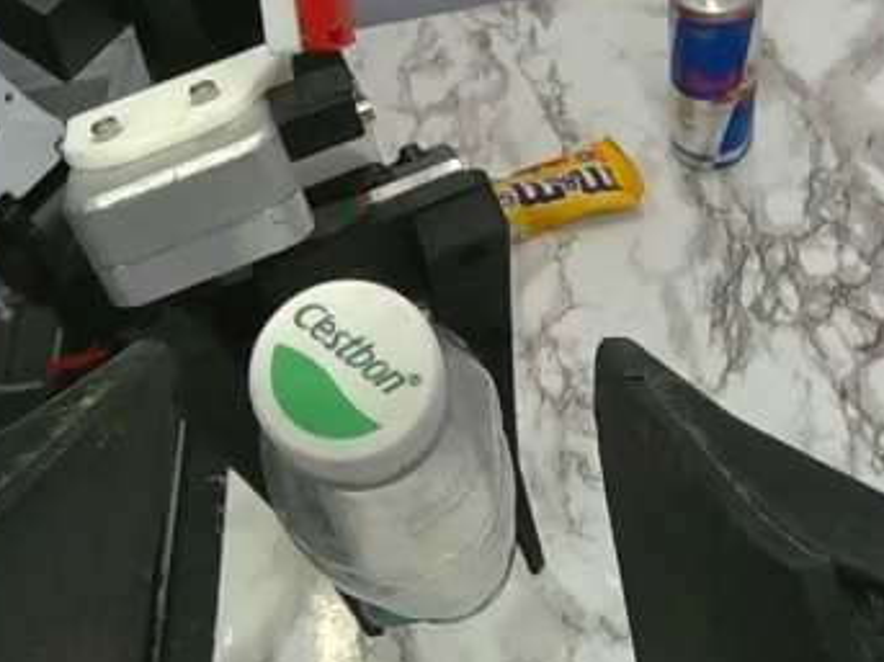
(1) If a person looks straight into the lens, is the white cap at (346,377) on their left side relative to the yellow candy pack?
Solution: no
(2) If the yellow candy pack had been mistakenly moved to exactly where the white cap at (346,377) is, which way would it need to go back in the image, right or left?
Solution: right
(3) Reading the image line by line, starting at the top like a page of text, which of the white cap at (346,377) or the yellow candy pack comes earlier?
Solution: the yellow candy pack
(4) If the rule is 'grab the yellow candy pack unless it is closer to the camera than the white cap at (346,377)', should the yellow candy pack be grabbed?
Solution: yes
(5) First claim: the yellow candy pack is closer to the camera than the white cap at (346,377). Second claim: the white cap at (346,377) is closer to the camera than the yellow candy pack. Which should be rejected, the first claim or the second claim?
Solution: the first claim
